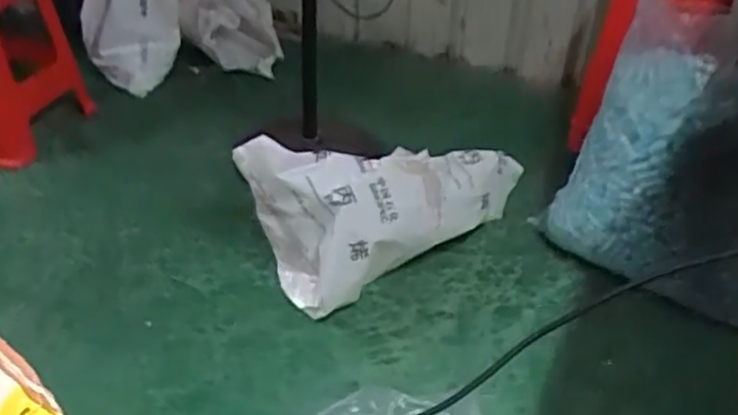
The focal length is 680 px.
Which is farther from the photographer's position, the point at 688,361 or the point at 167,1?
the point at 167,1

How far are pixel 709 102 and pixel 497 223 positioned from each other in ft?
1.945

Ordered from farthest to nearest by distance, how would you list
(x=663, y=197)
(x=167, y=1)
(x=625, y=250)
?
(x=167, y=1) → (x=625, y=250) → (x=663, y=197)

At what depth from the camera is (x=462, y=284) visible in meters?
1.531

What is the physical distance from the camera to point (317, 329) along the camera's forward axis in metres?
1.400

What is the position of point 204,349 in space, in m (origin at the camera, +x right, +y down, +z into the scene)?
(-0.346, 0.301, 1.433)

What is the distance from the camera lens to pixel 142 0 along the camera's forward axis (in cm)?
223.1

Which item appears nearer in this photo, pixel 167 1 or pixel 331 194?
pixel 331 194

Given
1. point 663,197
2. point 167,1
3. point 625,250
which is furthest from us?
point 167,1

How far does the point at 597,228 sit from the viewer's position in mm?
1442

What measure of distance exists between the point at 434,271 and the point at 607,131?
502 millimetres

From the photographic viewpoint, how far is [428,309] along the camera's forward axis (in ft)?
4.866

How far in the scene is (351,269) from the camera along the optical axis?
1400 mm

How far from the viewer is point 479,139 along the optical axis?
2.132m

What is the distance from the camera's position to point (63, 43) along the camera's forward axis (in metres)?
2.025

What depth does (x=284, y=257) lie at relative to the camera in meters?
1.517

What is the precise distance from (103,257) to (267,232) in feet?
1.556

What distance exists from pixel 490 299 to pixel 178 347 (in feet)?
2.256

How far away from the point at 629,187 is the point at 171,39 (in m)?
1.634

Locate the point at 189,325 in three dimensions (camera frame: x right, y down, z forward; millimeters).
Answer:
(-393, 258, 1488)

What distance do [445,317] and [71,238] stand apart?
3.178ft

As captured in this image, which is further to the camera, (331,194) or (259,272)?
(259,272)

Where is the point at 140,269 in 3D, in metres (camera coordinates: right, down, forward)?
(-0.550, 0.150, 1.633)
